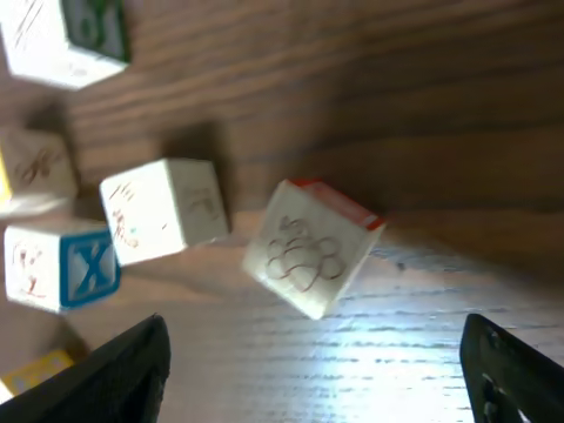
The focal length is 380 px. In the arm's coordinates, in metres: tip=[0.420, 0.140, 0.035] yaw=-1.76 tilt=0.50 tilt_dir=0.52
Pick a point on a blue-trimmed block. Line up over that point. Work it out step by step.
Blue-trimmed block: pixel (60, 264)
Spot straight below the gripper: (350, 301)
Error right in the image: about -0.105 m
Error up in the image: about 0.010 m
Image right, in the arm's axes = (cos(yaw), sin(yaw)) = (cos(-1.76), sin(-1.76)) = (-0.188, -0.982)
Image up, in the arm's axes = (-sin(yaw), cos(yaw)) = (0.982, -0.188)
Move = error right * image right + error up * image up = -0.105 * (-0.188, -0.982) + 0.010 * (0.982, -0.188) = (0.030, 0.101) m
New position = tip + move = (0.420, 0.140) + (0.030, 0.101) = (0.450, 0.241) m
Distance to move = sqrt(0.030^2 + 0.101^2) = 0.105 m
Already lined up (within 0.02 m)? 0.105 >= 0.02, so no
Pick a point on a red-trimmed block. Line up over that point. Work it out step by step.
Red-trimmed block: pixel (313, 246)
Spot straight below the gripper: (350, 301)
Error right in the image: about -0.005 m
Error up in the image: about 0.024 m
Image right, in the arm's axes = (cos(yaw), sin(yaw)) = (cos(-1.76), sin(-1.76)) = (-0.188, -0.982)
Image up, in the arm's axes = (-sin(yaw), cos(yaw)) = (0.982, -0.188)
Move = error right * image right + error up * image up = -0.005 * (-0.188, -0.982) + 0.024 * (0.982, -0.188) = (0.025, 0.000) m
New position = tip + move = (0.420, 0.140) + (0.025, 0.000) = (0.445, 0.140) m
Distance to move = sqrt(0.025^2 + 0.000^2) = 0.025 m
Already lined up (within 0.02 m)? 0.025 >= 0.02, so no
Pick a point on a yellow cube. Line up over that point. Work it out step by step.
Yellow cube: pixel (5, 173)
Spot straight below the gripper: (350, 301)
Error right in the image: about -0.132 m
Error up in the image: about 0.045 m
Image right, in the arm's axes = (cos(yaw), sin(yaw)) = (cos(-1.76), sin(-1.76)) = (-0.188, -0.982)
Image up, in the arm's axes = (-sin(yaw), cos(yaw)) = (0.982, -0.188)
Move = error right * image right + error up * image up = -0.132 * (-0.188, -0.982) + 0.045 * (0.982, -0.188) = (0.069, 0.121) m
New position = tip + move = (0.420, 0.140) + (0.069, 0.121) = (0.489, 0.261) m
Distance to move = sqrt(0.069^2 + 0.121^2) = 0.139 m
Already lined up (within 0.02 m)? 0.139 >= 0.02, so no
